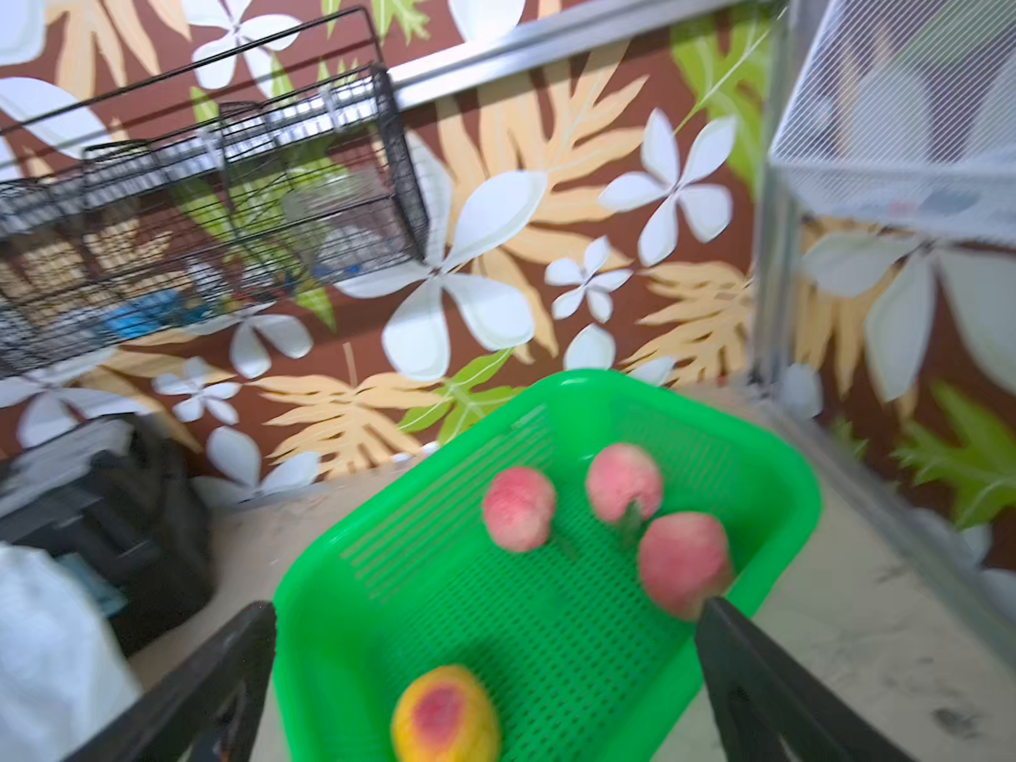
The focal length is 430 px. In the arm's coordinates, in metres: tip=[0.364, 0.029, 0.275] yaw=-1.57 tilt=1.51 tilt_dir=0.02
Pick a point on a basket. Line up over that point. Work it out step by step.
Basket: pixel (602, 383)
Where the gripper would land: below the image
Gap right in the image ≈ 0.078 m
Gap up in the image ≈ 0.325 m
Image right, in the arm's axes = (cos(yaw), sin(yaw)) = (cos(-1.57), sin(-1.57)) = (0.001, -1.000)
Image up, in the arm's axes = (-sin(yaw), cos(yaw)) = (1.000, 0.001)
Move = gap right × image right + gap up × image up = 0.078 × (0.001, -1.000) + 0.325 × (1.000, 0.001) = (0.325, -0.078) m
Goal = tip + move = (0.364, 0.029) + (0.325, -0.078) = (0.689, -0.049) m
Length of the move = √(0.325² + (-0.078)²) = 0.334 m
Lined up already (within 0.02 m)? 0.334 ≥ 0.02, so no
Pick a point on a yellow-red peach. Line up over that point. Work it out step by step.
Yellow-red peach: pixel (447, 715)
Where the gripper would land: below the image
Gap right in the image ≈ -0.080 m
Gap up in the image ≈ 0.075 m
Image right, in the arm's axes = (cos(yaw), sin(yaw)) = (cos(-1.57), sin(-1.57)) = (0.001, -1.000)
Image up, in the arm's axes = (-sin(yaw), cos(yaw)) = (1.000, 0.001)
Move = gap right × image right + gap up × image up = -0.080 × (0.001, -1.000) + 0.075 × (1.000, 0.001) = (0.075, 0.080) m
Goal = tip + move = (0.364, 0.029) + (0.075, 0.080) = (0.439, 0.109) m
Length of the move = √(0.075² + 0.080²) = 0.110 m
Lined up already (within 0.02 m)? 0.110 ≥ 0.02, so no
